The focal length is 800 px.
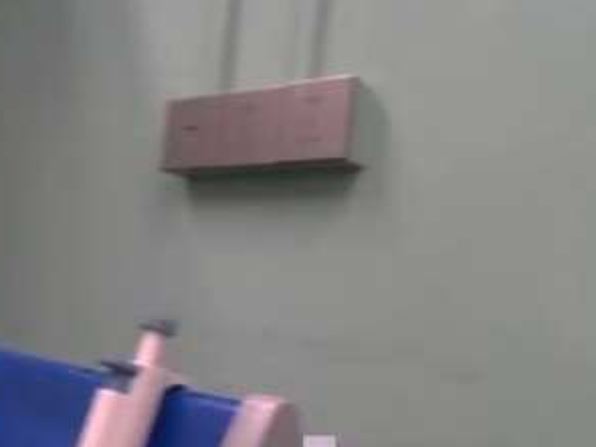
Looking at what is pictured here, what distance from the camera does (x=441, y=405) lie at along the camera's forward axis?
0.716 meters

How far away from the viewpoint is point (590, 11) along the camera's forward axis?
713 mm

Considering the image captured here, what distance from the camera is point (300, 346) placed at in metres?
0.821

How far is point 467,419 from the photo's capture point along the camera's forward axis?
69.9cm

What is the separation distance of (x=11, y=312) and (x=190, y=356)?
366mm

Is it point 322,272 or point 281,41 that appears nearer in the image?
point 322,272

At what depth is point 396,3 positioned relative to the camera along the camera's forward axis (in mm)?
834

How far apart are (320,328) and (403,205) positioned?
15.0cm

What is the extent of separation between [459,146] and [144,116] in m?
0.444

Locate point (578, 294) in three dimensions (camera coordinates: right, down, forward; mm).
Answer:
(233, 60, 666)

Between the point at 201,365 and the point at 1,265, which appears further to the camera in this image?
the point at 1,265

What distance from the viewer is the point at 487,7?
77.2 centimetres

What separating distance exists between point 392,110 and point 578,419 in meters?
0.347

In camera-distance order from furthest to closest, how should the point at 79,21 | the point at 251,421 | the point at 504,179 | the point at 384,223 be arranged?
the point at 79,21
the point at 384,223
the point at 504,179
the point at 251,421

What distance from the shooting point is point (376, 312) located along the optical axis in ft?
2.548

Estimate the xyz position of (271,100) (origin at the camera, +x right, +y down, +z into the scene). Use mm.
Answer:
(-28, -129, 857)

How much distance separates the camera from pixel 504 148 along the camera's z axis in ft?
2.406

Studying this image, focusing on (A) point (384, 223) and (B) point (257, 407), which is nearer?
(B) point (257, 407)

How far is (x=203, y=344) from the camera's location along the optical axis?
90.0 centimetres

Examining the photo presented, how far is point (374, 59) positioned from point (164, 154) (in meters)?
0.270

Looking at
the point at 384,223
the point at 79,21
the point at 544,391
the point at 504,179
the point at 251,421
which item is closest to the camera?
the point at 251,421

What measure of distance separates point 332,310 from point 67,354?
1.379 feet

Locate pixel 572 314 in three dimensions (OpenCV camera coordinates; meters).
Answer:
(0.229, 0.077, 0.666)
